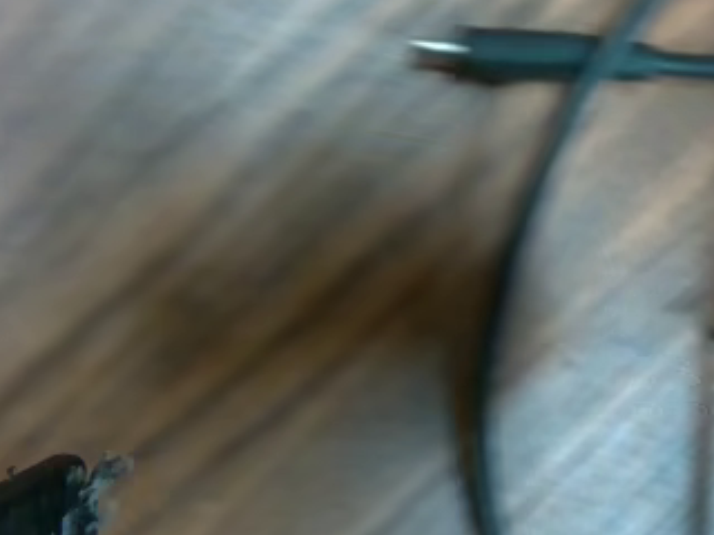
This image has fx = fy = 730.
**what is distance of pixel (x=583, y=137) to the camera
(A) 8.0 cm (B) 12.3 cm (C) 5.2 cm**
B

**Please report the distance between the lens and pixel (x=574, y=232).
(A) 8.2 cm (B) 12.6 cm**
B

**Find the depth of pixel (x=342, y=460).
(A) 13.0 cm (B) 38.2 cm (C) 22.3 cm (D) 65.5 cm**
A

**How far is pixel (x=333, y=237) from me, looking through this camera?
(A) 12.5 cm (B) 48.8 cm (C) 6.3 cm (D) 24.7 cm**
A

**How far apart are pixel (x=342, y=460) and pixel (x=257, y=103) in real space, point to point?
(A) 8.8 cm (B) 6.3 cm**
B

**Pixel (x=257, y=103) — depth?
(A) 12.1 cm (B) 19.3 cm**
A

